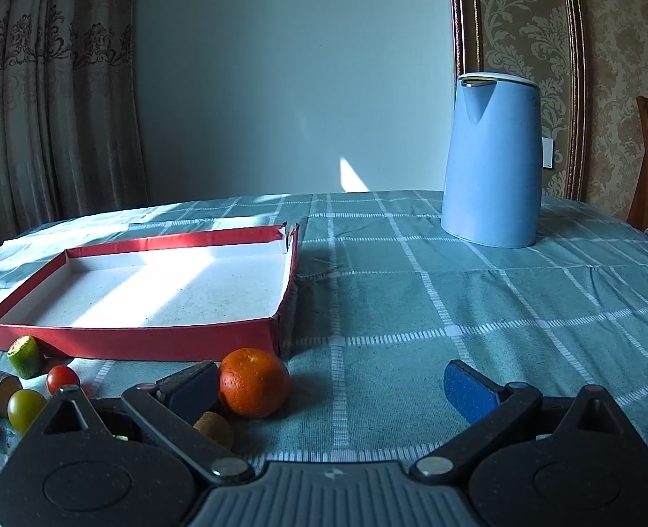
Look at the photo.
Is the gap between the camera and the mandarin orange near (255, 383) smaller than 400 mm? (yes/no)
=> yes
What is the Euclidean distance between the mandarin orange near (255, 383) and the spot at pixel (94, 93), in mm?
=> approximately 1409 mm
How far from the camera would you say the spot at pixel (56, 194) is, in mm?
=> approximately 937 mm
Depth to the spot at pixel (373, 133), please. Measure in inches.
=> approximately 42.3 in
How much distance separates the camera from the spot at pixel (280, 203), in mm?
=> approximately 653 mm
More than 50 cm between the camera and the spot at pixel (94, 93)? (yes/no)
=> yes
